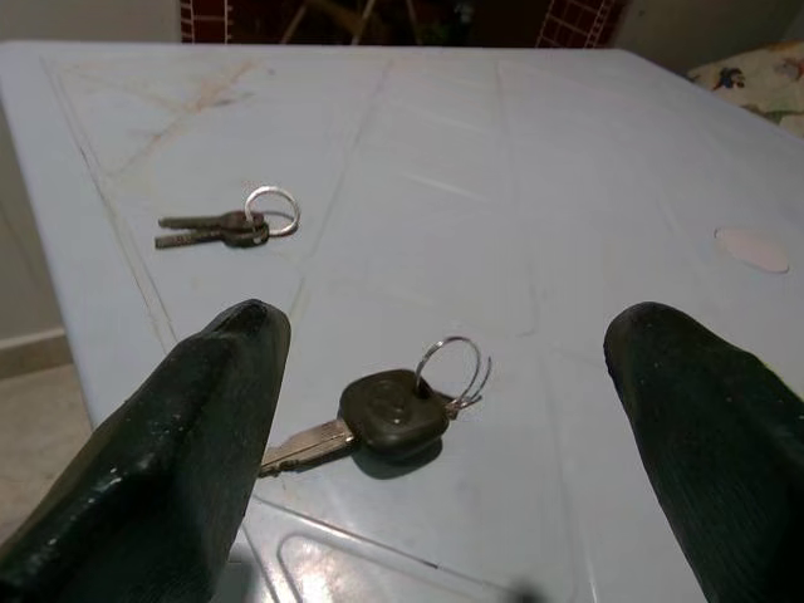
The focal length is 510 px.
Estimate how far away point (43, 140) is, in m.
0.27
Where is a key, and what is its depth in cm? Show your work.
Pixel: (255, 238)
Endpoints: (156, 245), (267, 233)
Span in the image = sqrt((267 - 156)^2 + (245 - 233)^2) = 112 px
Real span: about 4.8 cm
Depth = focal length * real span / span in the image = 510 * 4.8 / 112 = 21.9 cm
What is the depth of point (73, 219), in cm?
22.6
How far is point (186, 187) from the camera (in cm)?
26.0
